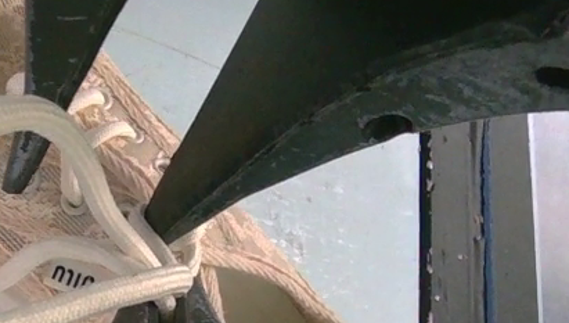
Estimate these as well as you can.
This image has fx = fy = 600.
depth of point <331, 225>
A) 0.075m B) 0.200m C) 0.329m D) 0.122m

C

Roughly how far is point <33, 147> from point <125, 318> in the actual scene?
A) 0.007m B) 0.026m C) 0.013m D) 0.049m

D

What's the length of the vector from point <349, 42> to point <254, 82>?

0.032m

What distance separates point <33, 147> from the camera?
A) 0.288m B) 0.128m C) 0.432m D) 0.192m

B

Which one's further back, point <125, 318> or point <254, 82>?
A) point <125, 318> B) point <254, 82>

B

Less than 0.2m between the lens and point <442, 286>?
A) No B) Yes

A

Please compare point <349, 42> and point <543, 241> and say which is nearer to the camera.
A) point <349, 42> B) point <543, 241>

A

